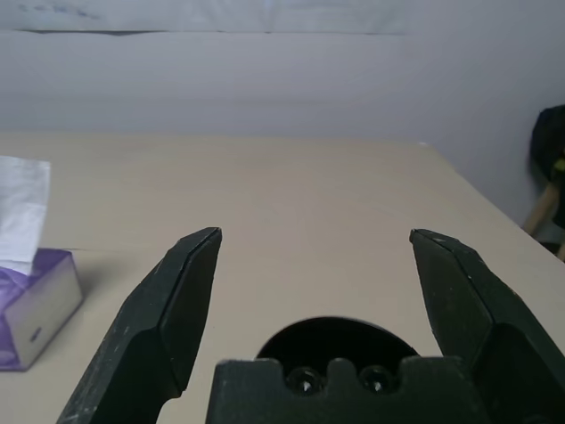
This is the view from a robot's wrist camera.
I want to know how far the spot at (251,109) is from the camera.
Approx. 134.4 cm.
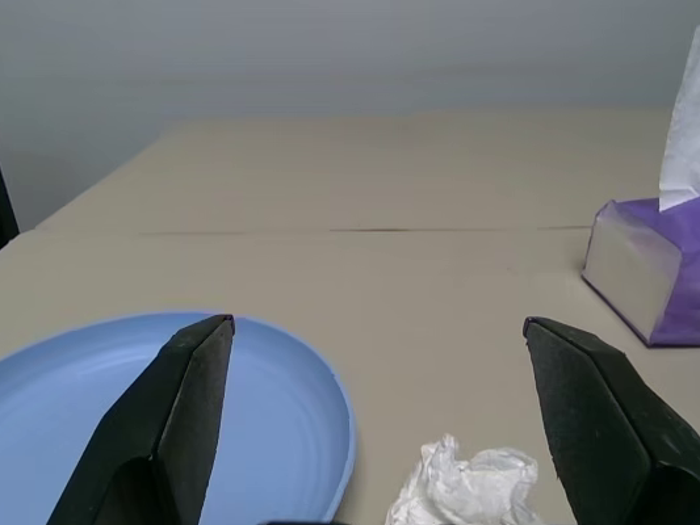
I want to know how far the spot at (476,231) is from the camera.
Approx. 46.9 cm.
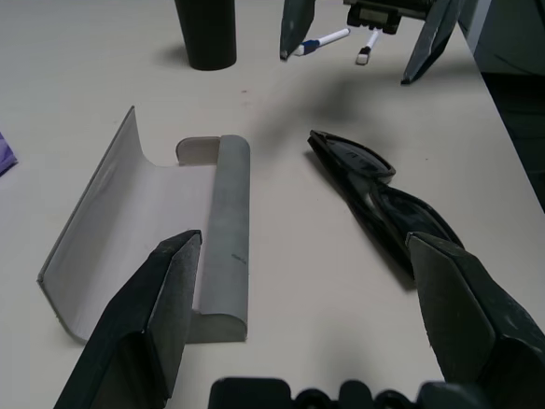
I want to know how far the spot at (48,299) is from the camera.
Approx. 15.6 cm.
